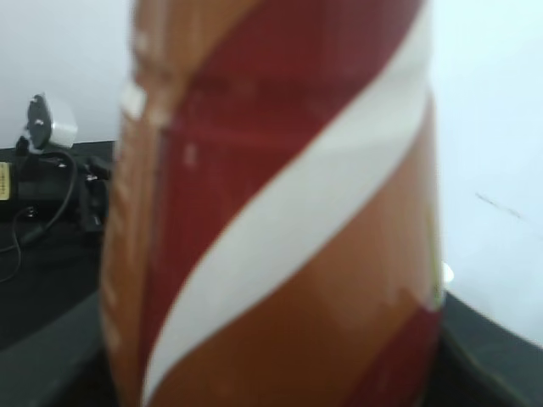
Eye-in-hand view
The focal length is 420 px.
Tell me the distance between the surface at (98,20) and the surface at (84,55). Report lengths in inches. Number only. 2
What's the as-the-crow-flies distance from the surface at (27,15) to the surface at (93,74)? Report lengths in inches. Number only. 4
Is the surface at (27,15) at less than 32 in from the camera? Yep.
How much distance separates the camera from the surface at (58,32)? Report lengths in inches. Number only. 21
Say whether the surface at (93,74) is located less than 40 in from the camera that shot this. Yep.
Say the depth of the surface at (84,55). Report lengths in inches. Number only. 22
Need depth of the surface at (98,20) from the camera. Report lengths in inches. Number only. 21
